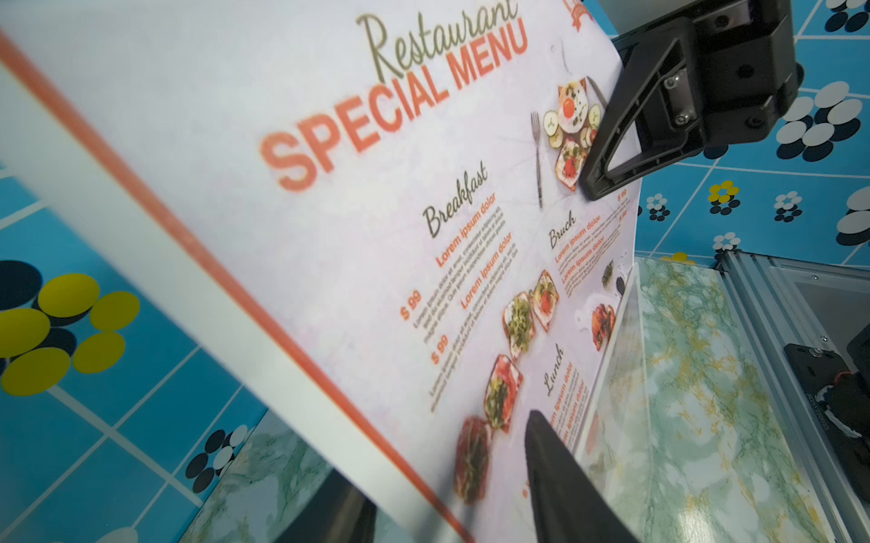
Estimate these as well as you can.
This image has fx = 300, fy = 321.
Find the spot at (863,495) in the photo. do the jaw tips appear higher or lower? Higher.
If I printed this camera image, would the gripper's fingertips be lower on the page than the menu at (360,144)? Yes.
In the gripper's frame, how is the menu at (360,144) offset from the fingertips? 2.1 cm left, 7.8 cm up, 1.1 cm forward.
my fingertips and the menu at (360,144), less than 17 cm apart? Yes.
